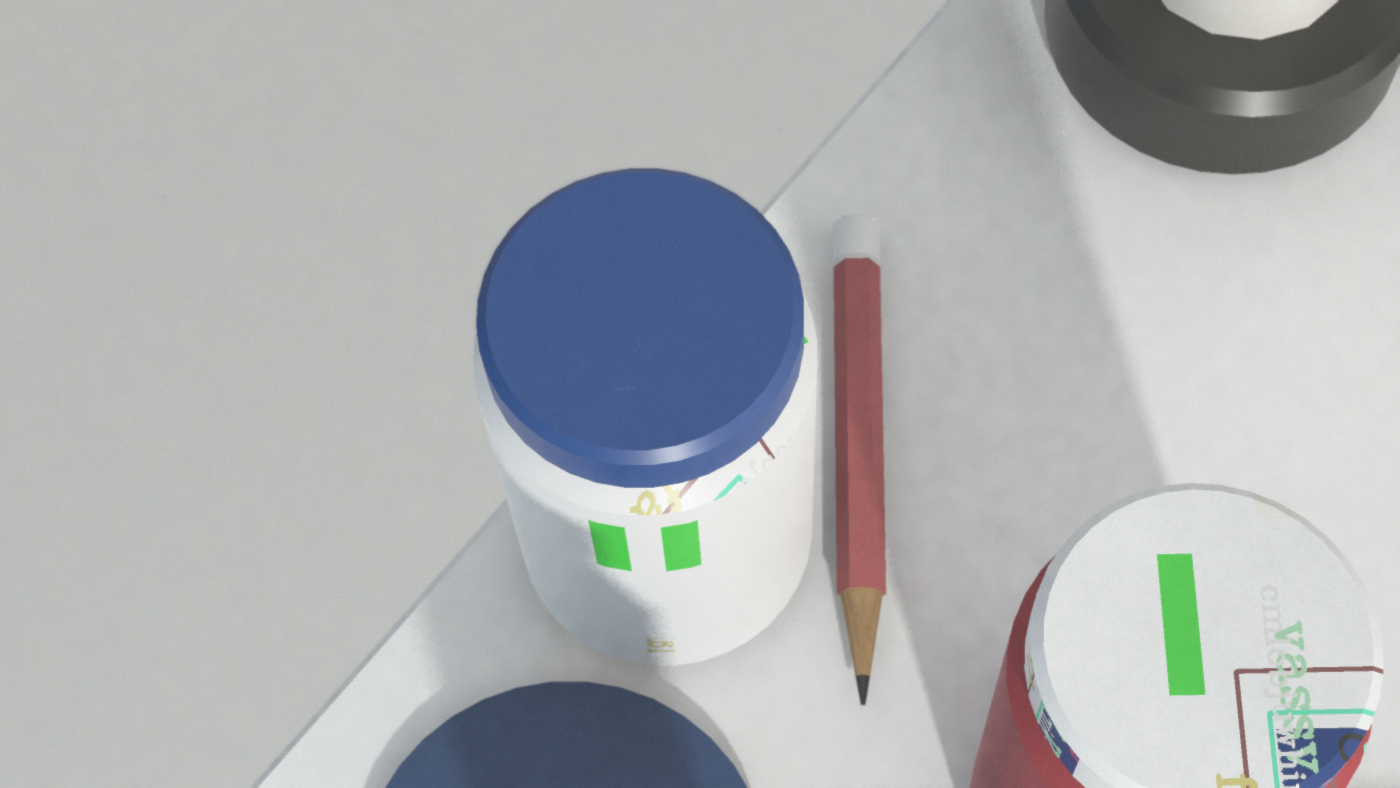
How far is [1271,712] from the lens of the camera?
40.6 cm

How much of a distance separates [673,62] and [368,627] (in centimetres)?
42.6

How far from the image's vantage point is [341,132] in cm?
160.5

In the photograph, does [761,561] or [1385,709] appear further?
[1385,709]

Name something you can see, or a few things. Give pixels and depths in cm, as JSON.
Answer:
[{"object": "jar", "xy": [1187, 653], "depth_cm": 41.0}]

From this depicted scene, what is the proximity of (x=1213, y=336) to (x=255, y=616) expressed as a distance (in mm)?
998

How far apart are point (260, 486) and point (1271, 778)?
3.821ft

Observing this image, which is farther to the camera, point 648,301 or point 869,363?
point 869,363

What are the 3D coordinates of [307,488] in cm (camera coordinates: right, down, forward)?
(-24.0, 5.8, 150.7)

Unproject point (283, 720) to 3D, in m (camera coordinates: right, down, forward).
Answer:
(-0.245, 0.192, 1.449)

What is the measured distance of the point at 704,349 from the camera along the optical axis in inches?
17.24

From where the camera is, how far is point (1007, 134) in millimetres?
587

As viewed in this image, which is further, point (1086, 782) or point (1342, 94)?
point (1342, 94)

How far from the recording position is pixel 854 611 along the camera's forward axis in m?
0.532

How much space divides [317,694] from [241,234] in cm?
31.3

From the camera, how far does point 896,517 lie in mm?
550

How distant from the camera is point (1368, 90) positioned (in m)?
0.559

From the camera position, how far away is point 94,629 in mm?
1475
